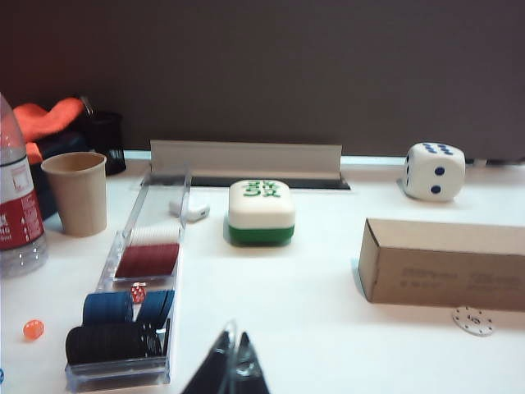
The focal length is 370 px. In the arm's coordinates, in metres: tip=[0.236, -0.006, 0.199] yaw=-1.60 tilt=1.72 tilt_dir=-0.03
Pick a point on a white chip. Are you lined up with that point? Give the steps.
White chip: pixel (473, 321)
Where the gripper would land, going straight down: below the image
Error right in the image ≈ 0.211 m
Error up in the image ≈ 0.230 m
Image right, in the arm's axes = (cos(yaw), sin(yaw)) = (cos(-1.60), sin(-1.60)) = (-0.029, -1.000)
Image up, in the arm's axes = (-sin(yaw), cos(yaw)) = (1.000, -0.029)
Move = error right * image right + error up * image up = 0.211 * (-0.029, -1.000) + 0.230 * (1.000, -0.029) = (0.224, -0.218) m
Target = tip + move = (0.236, -0.006) + (0.224, -0.218) = (0.460, -0.224) m
Length of the move = sqrt(0.224^2 + (-0.218)^2) = 0.313 m
Lined up (within 0.02 m)? 0.313 >= 0.02, so no
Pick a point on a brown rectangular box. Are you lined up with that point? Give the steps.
Brown rectangular box: pixel (443, 263)
Where the gripper would land, going straight down: below the image
Error right in the image ≈ 0.181 m
Error up in the image ≈ 0.250 m
Image right, in the arm's axes = (cos(yaw), sin(yaw)) = (cos(-1.60), sin(-1.60)) = (-0.029, -1.000)
Image up, in the arm's axes = (-sin(yaw), cos(yaw)) = (1.000, -0.029)
Move = error right * image right + error up * image up = 0.181 * (-0.029, -1.000) + 0.250 * (1.000, -0.029) = (0.245, -0.188) m
Target = tip + move = (0.236, -0.006) + (0.245, -0.188) = (0.481, -0.194) m
Length of the move = sqrt(0.245^2 + (-0.188)^2) = 0.309 m
Lined up (within 0.02 m)? 0.309 >= 0.02, so no
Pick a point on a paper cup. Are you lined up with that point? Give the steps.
Paper cup: pixel (76, 193)
Where the gripper would land, going straight down: below the image
Error right in the image ≈ -0.226 m
Error up in the image ≈ 0.353 m
Image right, in the arm's axes = (cos(yaw), sin(yaw)) = (cos(-1.60), sin(-1.60)) = (-0.029, -1.000)
Image up, in the arm's axes = (-sin(yaw), cos(yaw)) = (1.000, -0.029)
Move = error right * image right + error up * image up = -0.226 * (-0.029, -1.000) + 0.353 * (1.000, -0.029) = (0.360, 0.216) m
Target = tip + move = (0.236, -0.006) + (0.360, 0.216) = (0.596, 0.210) m
Length of the move = sqrt(0.360^2 + 0.216^2) = 0.420 m
Lined up (within 0.02 m)? 0.420 >= 0.02, so no
